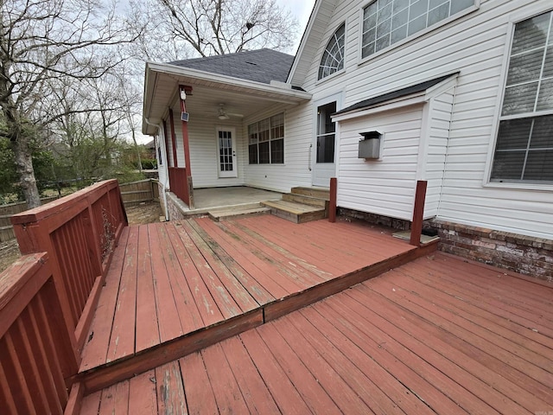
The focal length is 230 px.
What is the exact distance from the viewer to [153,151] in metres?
27.5

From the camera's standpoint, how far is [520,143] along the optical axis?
2613 millimetres

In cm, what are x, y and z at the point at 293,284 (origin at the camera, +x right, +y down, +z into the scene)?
(15, 69, 209)

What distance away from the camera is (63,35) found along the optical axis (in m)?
7.86

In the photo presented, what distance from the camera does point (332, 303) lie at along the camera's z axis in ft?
6.89

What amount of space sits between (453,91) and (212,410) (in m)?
4.09

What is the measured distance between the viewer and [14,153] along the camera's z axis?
7977 millimetres

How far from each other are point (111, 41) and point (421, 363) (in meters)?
12.5

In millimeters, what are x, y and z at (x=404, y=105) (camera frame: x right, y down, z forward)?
(1625, -1296, 2947)

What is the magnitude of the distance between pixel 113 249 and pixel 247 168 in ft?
19.8

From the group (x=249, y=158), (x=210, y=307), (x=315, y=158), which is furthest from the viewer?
(x=249, y=158)

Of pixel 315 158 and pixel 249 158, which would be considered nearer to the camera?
pixel 315 158

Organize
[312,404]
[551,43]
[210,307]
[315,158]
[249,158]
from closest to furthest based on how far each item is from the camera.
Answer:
[312,404] < [210,307] < [551,43] < [315,158] < [249,158]

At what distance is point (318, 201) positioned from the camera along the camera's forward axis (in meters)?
4.71

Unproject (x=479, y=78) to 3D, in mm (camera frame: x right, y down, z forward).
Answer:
(2471, -1568, 2826)

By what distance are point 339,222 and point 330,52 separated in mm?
3744

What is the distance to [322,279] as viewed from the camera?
2.18m

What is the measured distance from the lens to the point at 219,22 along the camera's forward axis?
13.8 m

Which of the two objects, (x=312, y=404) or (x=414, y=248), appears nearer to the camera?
(x=312, y=404)

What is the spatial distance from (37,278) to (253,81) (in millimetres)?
4854

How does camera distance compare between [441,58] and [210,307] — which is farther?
[441,58]

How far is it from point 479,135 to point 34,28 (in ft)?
39.5

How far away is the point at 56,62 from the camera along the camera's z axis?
8.03 m
